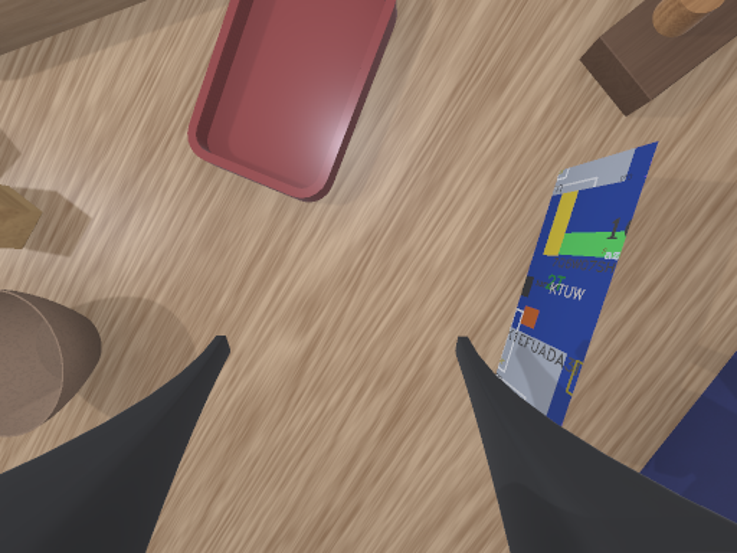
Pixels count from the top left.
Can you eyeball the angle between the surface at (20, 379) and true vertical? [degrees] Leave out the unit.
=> 32
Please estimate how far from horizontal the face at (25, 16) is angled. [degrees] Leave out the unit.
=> 90
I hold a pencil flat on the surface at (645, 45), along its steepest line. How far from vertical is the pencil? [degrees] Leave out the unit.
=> 90
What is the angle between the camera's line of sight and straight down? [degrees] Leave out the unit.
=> 7
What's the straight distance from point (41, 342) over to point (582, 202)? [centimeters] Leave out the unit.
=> 35.3
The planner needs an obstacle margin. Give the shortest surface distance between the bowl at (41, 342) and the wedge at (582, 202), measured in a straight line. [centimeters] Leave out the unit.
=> 24.3
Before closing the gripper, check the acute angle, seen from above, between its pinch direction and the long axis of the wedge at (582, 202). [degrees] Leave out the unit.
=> 75
